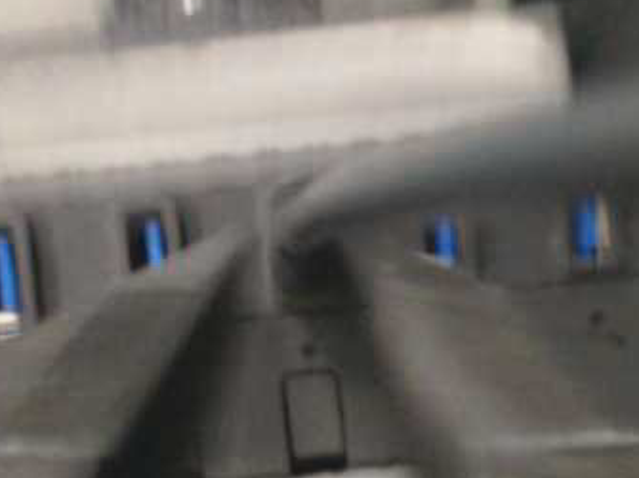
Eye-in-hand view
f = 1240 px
The spot at pixel [386, 101] sits 178 mm from the camera.
The range from the camera to the spot at pixel [332, 56] is 178 mm.
The range from the camera to the spot at pixel [145, 18] is 181 mm.
The camera is separated from the spot at pixel [479, 261] by 185 mm.
The camera sees the spot at pixel [355, 381] at a depth of 174 mm.
Relative to the camera, the spot at pixel [94, 54] sits at a depth of 177 mm.
Going straight from the spot at pixel [332, 56] to the spot at pixel [145, 18] covers 28 mm.
Along the camera's viewing axis, the spot at pixel [241, 475] is 173 mm out.
